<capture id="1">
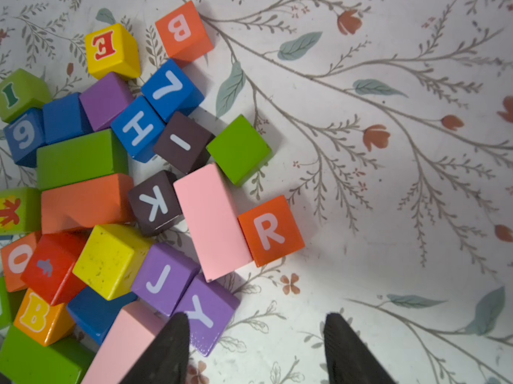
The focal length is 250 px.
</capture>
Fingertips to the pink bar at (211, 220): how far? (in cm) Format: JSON {"estimate_cm": 6.8}
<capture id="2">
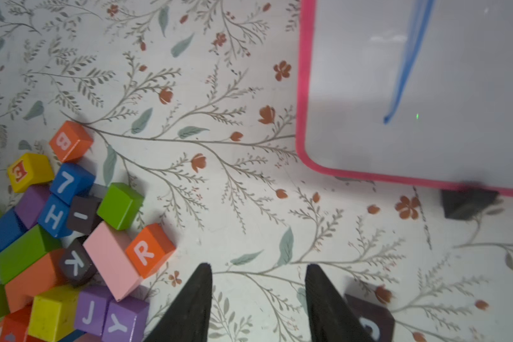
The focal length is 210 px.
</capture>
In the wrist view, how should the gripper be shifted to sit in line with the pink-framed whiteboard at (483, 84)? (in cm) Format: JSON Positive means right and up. {"right_cm": 9.6, "up_cm": 7.3}
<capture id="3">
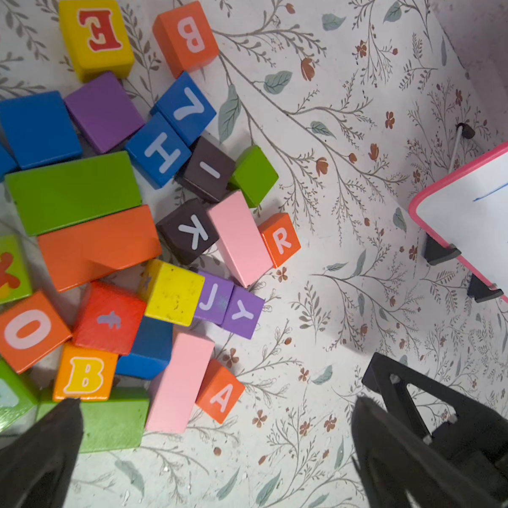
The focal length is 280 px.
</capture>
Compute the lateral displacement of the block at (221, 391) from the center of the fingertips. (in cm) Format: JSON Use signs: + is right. {"right_cm": -0.2}
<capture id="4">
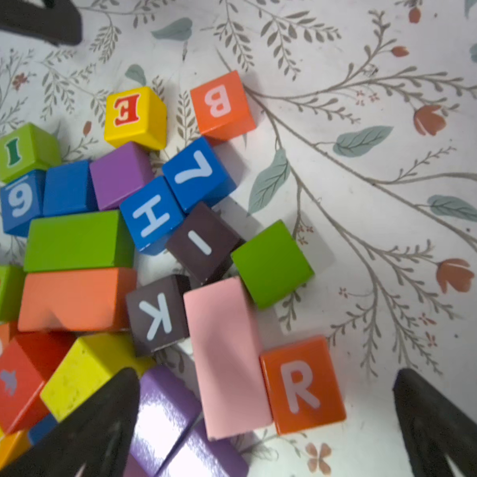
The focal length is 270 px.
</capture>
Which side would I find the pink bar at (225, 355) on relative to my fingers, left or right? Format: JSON {"estimate": "left"}
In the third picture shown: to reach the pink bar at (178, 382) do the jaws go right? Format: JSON {"estimate": false}
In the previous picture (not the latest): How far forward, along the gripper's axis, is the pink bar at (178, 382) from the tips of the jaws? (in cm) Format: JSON {"estimate_cm": 6.6}
